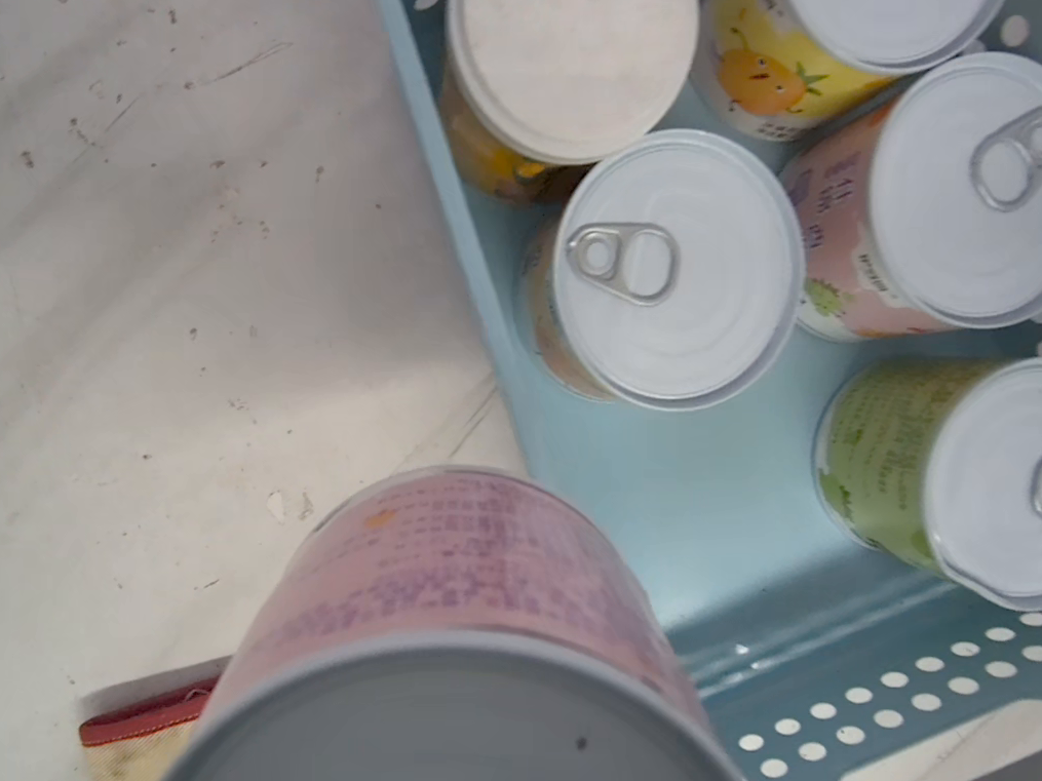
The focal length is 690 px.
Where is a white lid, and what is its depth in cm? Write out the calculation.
Location: (572, 11)
Edge pixels: (448, 19), (697, 19)
Apparent size = 697 − 448 = 249 px
Real size ≈ 6.6 cm
Distance from the camera = focal length × real size ÷ apparent size = 690 × 6.6 ÷ 249 = 18.3 cm
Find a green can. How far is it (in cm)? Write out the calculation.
Location: (982, 465)
Edge pixels: (985, 360), (987, 598)
Apparent size = √((987 − 985)² + (598 − 360)²) = 238 px
Real size ≈ 7.1 cm
Distance from the camera = focal length × real size ÷ apparent size = 690 × 7.1 ÷ 238 = 20.6 cm
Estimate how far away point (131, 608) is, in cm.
25.8
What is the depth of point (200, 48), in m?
0.243
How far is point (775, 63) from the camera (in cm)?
21.6
